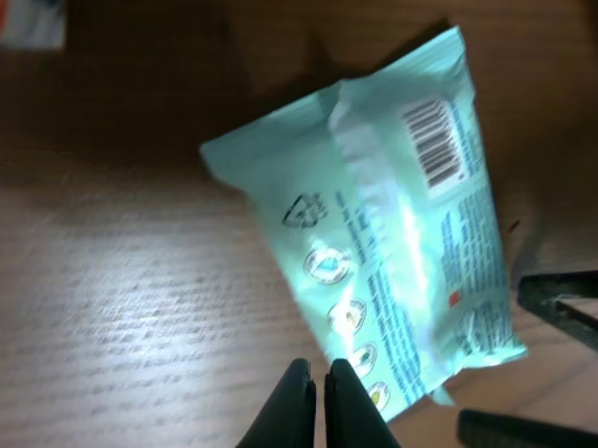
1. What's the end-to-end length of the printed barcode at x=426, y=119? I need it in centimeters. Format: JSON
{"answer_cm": 2.5}
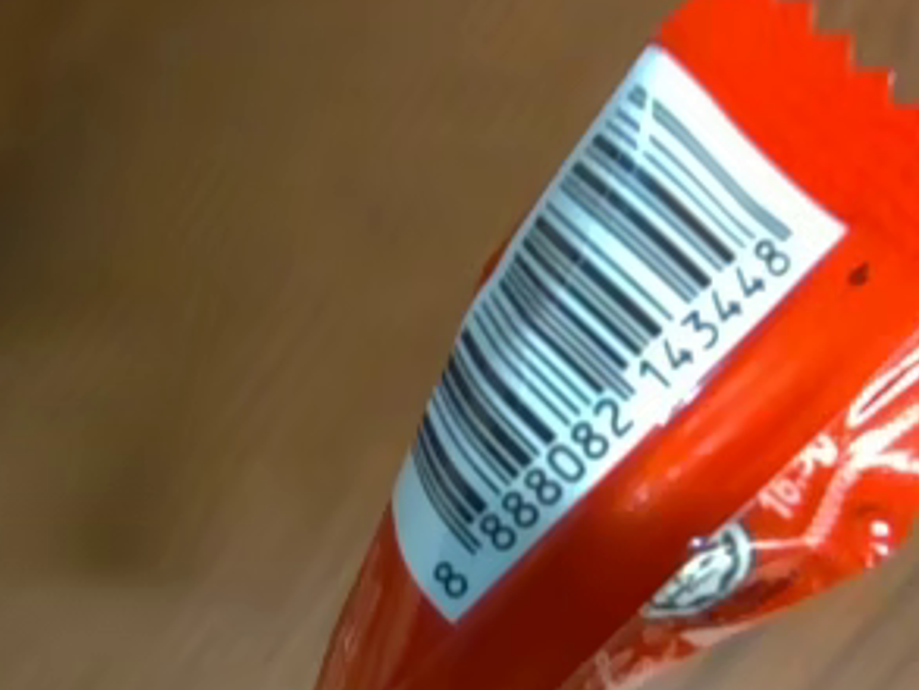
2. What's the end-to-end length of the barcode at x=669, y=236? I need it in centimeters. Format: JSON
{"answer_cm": 3.6}
